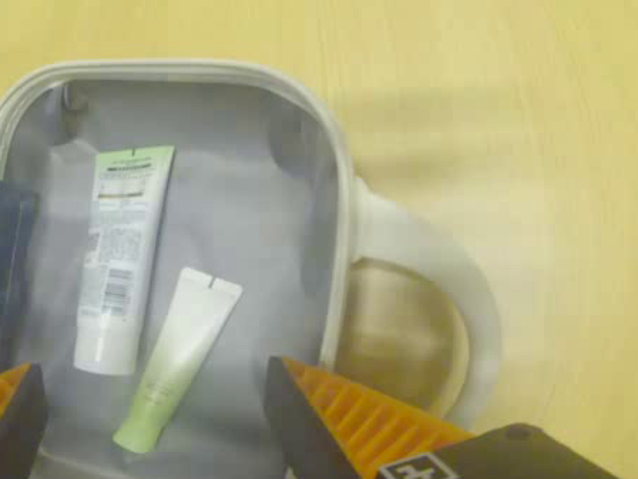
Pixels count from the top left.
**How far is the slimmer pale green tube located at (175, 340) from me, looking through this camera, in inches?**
around 10.0 inches

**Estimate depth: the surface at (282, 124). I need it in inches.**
around 9.1 inches

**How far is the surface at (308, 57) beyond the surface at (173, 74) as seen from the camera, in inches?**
around 2.2 inches

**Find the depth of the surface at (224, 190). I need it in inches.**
around 10.6 inches

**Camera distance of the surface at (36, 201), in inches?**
around 11.1 inches

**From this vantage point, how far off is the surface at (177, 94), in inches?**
around 9.8 inches

